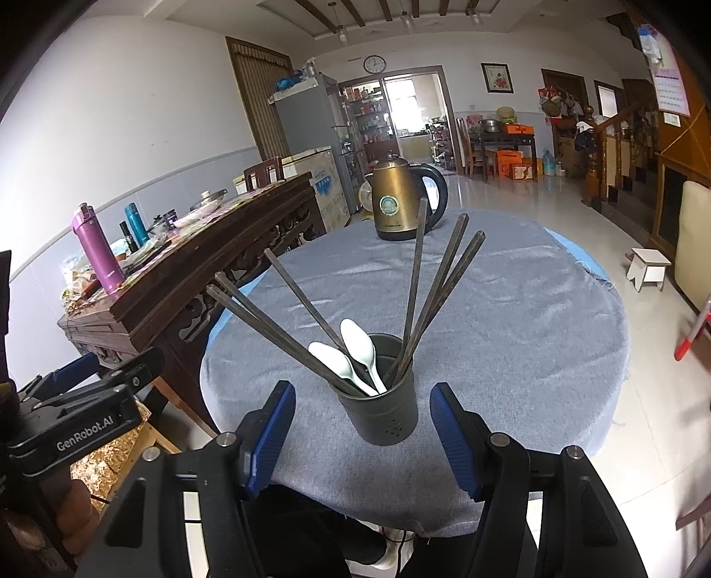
The estimated depth of the spot at pixel 297,147 from the camera is 108 inches.
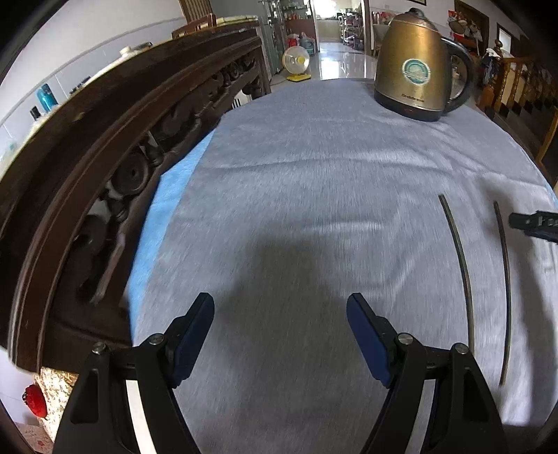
The estimated depth of the spot at pixel 338,248 from the camera is 8 inches.
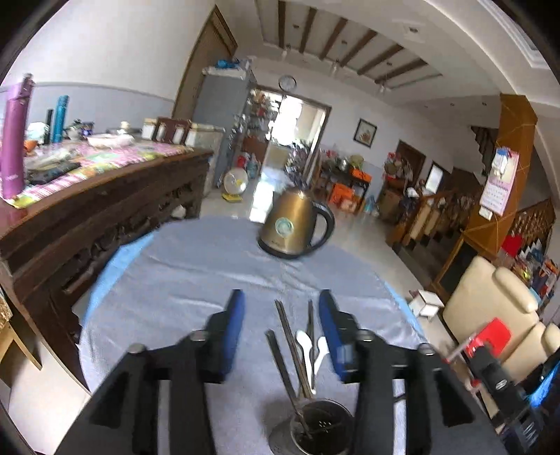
The estimated depth of the spot at pixel 288,135 from the camera is 181 inches.
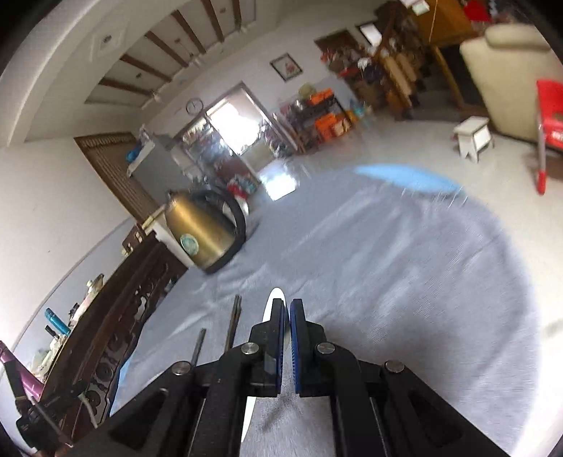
The estimated depth of the spot at pixel 310,95 from the camera is 150 inches.
